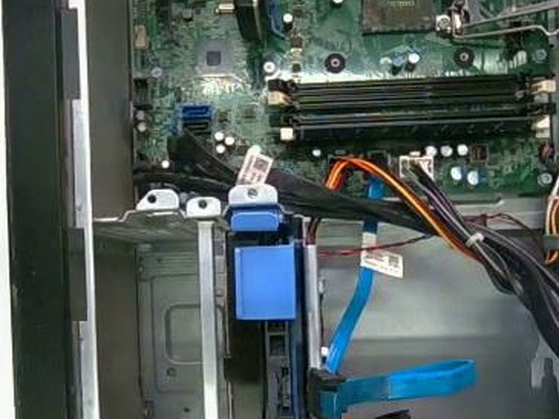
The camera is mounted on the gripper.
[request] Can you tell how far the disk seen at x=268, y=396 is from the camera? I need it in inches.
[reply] 8.5 in.
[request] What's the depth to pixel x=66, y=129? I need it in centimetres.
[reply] 21.0 cm.
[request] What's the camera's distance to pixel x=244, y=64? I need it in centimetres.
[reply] 37.1 cm.
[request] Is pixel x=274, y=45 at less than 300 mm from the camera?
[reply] No.
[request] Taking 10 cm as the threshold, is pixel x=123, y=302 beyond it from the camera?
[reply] Yes.
